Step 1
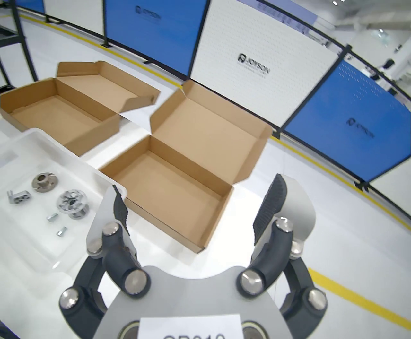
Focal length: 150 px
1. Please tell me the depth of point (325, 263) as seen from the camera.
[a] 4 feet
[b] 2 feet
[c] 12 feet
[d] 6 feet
a
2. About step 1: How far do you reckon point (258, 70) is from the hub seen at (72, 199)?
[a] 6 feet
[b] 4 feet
a
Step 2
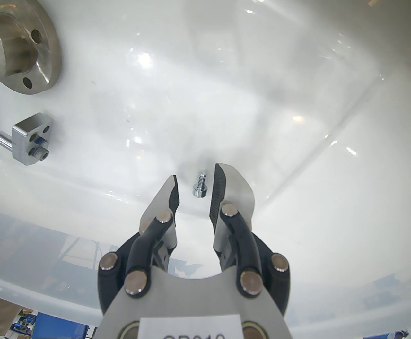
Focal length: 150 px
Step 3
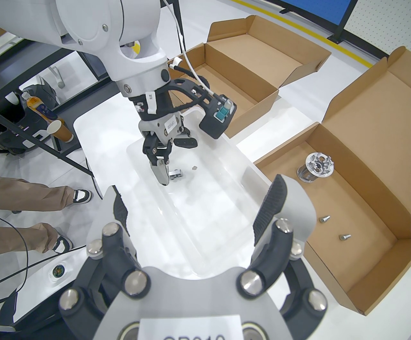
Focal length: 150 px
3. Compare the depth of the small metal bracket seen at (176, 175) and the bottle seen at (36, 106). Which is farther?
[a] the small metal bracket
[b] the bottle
b
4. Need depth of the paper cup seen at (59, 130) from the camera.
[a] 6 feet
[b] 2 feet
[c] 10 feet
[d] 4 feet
b
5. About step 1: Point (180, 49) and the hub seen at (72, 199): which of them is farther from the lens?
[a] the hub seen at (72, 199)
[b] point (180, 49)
b
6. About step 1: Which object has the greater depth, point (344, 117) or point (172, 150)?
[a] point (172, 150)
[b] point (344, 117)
b
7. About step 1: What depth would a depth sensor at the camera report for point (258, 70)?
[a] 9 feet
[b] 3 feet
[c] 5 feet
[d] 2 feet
c
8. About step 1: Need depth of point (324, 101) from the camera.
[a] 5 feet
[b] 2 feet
a
